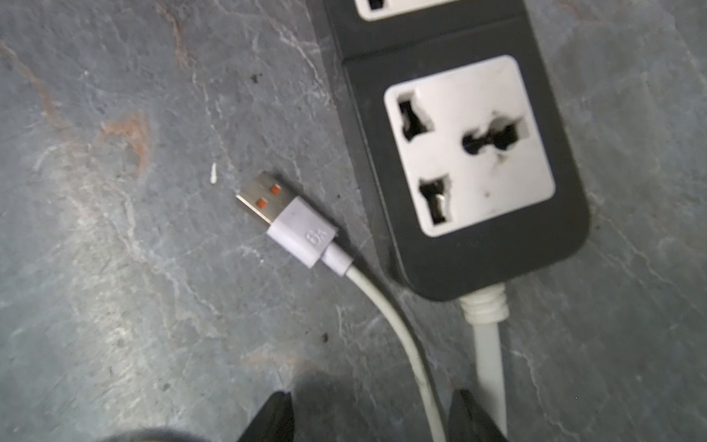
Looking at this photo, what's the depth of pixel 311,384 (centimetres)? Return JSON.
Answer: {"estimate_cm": 10.4}
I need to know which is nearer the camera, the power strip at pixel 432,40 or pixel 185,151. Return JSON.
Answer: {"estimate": "power strip at pixel 432,40"}
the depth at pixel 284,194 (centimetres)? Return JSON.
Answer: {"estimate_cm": 10.6}
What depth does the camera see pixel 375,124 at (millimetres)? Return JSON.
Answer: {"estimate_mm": 80}
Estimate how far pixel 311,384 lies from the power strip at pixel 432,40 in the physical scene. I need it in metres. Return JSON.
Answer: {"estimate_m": 0.094}
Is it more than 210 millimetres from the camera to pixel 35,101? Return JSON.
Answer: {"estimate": false}
